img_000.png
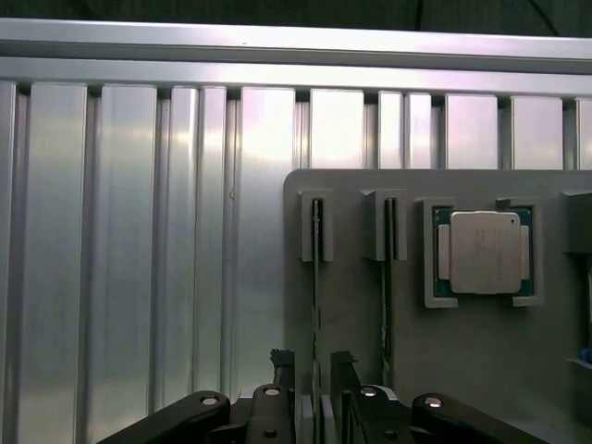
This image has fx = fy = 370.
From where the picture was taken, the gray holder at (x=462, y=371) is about 20.0 cm away.
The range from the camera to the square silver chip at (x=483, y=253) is 18.9 cm.
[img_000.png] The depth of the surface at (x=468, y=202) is 20.3 cm.
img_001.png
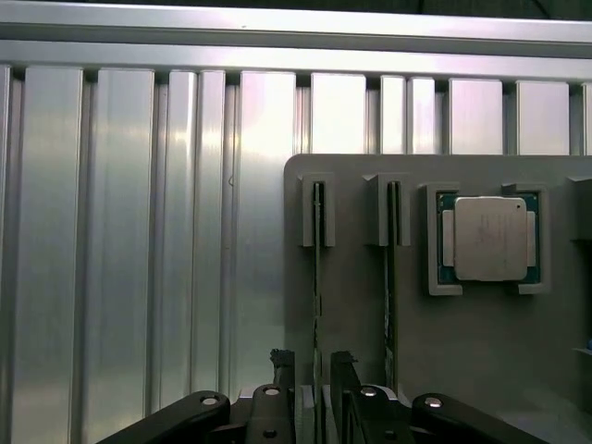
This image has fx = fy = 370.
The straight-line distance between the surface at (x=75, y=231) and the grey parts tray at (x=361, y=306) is 15.8 cm.
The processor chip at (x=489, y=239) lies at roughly 18.4 cm from the camera.
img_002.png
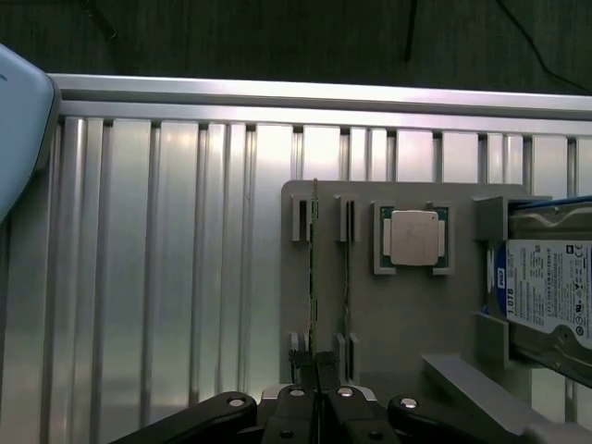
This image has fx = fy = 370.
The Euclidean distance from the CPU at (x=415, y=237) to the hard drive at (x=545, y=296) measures 9.4 cm.
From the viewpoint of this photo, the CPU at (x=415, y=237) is 28.7 cm away.
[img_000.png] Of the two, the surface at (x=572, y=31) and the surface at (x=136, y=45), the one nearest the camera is the surface at (x=136, y=45).
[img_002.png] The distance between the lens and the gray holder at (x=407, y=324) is 29.8 cm.
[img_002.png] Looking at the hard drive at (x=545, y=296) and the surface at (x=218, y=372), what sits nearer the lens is the hard drive at (x=545, y=296).
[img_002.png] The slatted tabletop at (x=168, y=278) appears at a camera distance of 29.8 cm.
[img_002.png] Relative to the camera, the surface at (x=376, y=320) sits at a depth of 29.7 cm.
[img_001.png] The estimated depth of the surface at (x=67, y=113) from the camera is 19.7 cm.
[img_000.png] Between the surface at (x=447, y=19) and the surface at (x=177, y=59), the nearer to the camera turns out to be the surface at (x=177, y=59).
